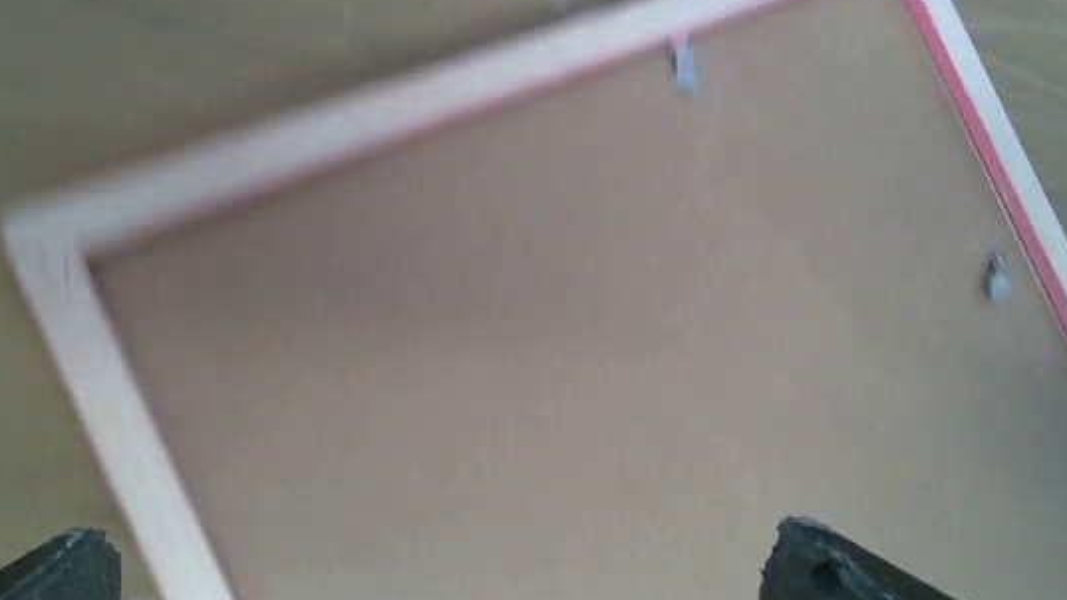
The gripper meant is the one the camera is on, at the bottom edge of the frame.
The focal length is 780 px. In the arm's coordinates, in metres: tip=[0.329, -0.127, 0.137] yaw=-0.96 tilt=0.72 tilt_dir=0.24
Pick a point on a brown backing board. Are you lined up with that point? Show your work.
Brown backing board: at (499, 388)
Spot straight below the gripper: (305, 517)
Offset right in the picture ≈ 0.057 m
Offset up in the picture ≈ 0.036 m
Picture right, in the arm's axes = (cos(yaw), sin(yaw)) = (cos(-0.96), sin(-0.96)) = (0.574, -0.819)
Picture up, in the arm's axes = (-sin(yaw), cos(yaw)) = (0.819, 0.574)
Move = offset right * picture right + offset up * picture up = 0.057 * (0.574, -0.819) + 0.036 * (0.819, 0.574) = (0.062, -0.026) m
Goal = tip + move = (0.329, -0.127) + (0.062, -0.026) = (0.391, -0.153) m
Distance to move = sqrt(0.062^2 + (-0.026)^2) = 0.067 m
Lined up (within 0.02 m)? 0.067 >= 0.02, so no
